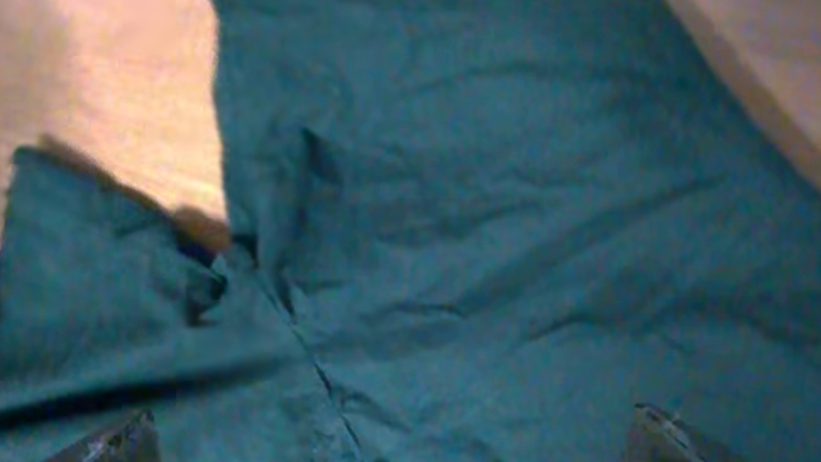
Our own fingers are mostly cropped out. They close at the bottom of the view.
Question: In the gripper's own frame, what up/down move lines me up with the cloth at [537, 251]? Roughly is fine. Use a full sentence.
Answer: The up/down move of the end effector in its own frame that lines it up with the cloth at [537, 251] is 5 centimetres down.

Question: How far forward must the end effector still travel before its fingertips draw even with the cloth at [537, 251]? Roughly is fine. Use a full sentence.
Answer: Moving straight along its axis, the tool tip reaches the level of the cloth at [537, 251] after 19 centimetres.

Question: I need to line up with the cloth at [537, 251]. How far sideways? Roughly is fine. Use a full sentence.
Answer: To be in line with the cloth at [537, 251], the fingertips should slide 8 centimetres right.

